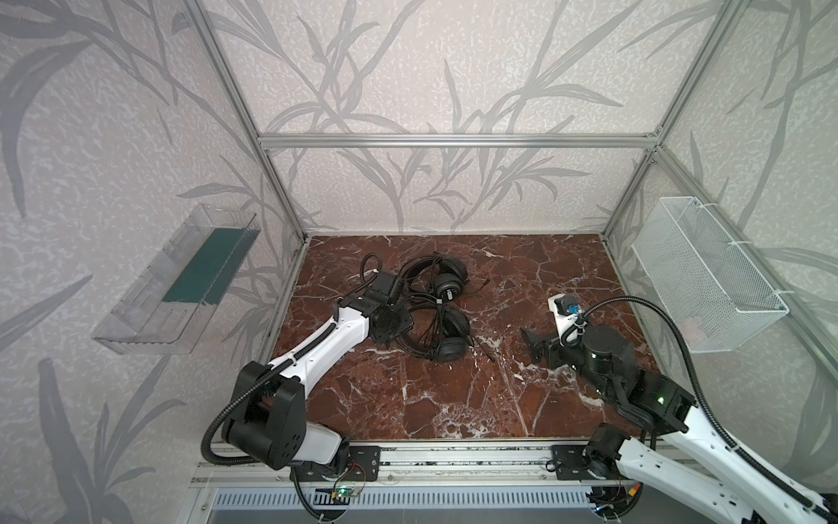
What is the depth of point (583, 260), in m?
1.160
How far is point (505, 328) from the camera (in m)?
0.984
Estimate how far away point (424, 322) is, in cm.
99.7
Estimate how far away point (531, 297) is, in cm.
105.8
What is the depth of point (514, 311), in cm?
103.1
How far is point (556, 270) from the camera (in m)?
1.135
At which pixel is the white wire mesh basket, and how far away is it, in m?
(718, 295), 0.641 m
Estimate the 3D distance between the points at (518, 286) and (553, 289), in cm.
11.6
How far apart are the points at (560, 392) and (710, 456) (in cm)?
42.4
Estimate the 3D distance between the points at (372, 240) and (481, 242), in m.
0.412
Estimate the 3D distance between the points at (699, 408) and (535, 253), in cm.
75.4
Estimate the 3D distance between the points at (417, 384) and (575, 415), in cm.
41.8
